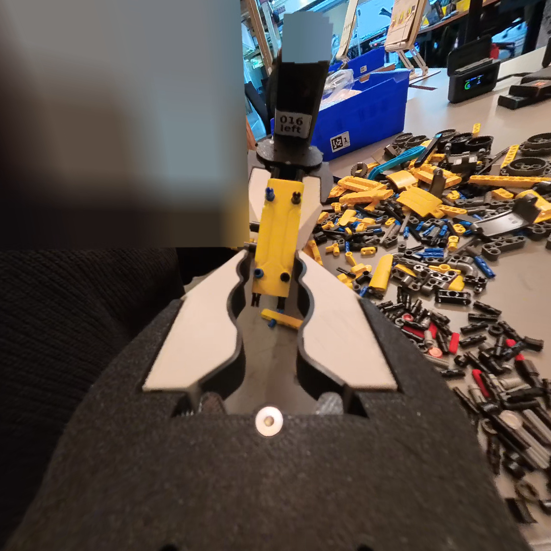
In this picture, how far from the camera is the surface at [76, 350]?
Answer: 16.0 cm
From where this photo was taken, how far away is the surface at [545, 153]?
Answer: 27.6 cm
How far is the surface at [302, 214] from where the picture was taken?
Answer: 20.3 cm
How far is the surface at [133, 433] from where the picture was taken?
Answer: 5.4 cm
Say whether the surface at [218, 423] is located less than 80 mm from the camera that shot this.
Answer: yes
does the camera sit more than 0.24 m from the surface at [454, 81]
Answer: yes
